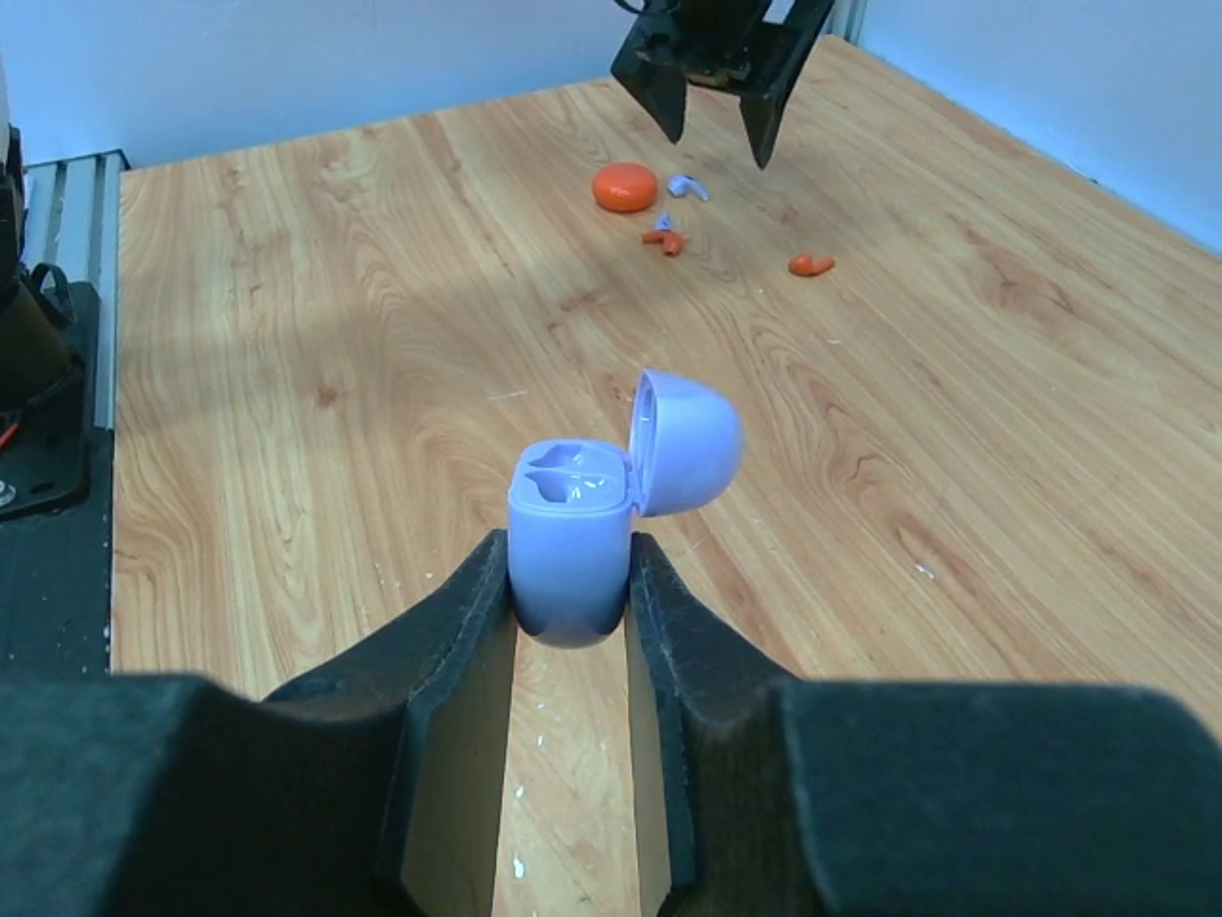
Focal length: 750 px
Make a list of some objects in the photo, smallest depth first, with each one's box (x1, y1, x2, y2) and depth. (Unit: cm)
1. small light blue piece: [508, 371, 745, 648]; 11.9 cm
2. small orange plastic piece: [789, 252, 836, 277]; 49.6 cm
3. small orange plastic piece: [592, 162, 659, 214]; 54.2 cm

